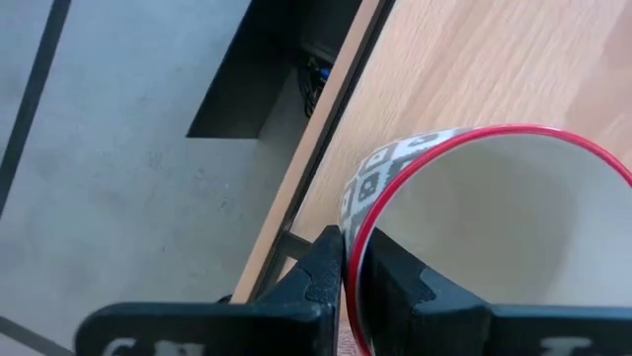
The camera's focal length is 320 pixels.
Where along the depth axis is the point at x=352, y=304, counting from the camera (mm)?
89 mm.
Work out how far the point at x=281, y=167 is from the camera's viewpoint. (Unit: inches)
Close to 45.4 in.
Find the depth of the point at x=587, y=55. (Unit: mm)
It's roughly 315 mm from the lens.
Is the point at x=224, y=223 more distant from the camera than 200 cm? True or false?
False.
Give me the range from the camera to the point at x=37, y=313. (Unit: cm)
It's about 127.8 cm away.
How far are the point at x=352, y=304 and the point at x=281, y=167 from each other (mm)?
The distance is about 1077 mm.
